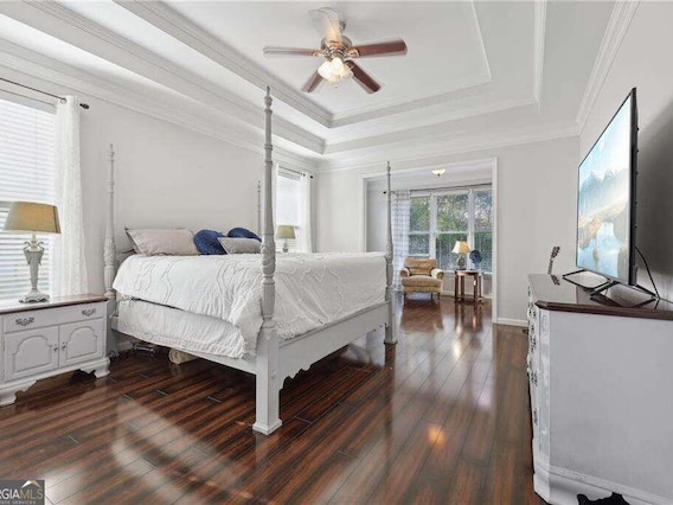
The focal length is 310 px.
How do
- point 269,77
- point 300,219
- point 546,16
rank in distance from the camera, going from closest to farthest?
1. point 546,16
2. point 269,77
3. point 300,219

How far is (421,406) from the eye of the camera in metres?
2.08

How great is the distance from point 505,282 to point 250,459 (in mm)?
3876

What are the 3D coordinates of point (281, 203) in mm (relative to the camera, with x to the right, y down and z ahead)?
(-918, -827, 5326)

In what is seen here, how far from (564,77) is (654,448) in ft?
10.1

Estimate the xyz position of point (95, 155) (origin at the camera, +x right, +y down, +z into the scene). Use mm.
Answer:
(-2260, -907, 3042)

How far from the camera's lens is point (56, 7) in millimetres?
2358

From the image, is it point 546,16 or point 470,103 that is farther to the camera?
point 470,103

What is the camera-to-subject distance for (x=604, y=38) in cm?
226

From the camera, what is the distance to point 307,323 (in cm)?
216

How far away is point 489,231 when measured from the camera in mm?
6179

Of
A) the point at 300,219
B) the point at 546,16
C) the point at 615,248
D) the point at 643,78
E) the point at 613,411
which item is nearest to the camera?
the point at 613,411

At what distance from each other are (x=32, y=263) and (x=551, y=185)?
532 cm

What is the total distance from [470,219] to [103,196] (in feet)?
19.6

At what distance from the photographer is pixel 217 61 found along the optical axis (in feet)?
9.77

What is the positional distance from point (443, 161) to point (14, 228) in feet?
15.5

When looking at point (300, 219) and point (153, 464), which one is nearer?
point (153, 464)

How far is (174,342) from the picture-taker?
2429 millimetres

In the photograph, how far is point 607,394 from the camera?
1205 mm

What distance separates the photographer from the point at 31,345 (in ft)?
7.36

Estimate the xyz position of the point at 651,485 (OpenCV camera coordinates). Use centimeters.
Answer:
(119, 88, 113)

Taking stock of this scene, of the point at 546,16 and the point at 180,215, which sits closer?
the point at 546,16

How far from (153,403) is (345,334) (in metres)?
1.44
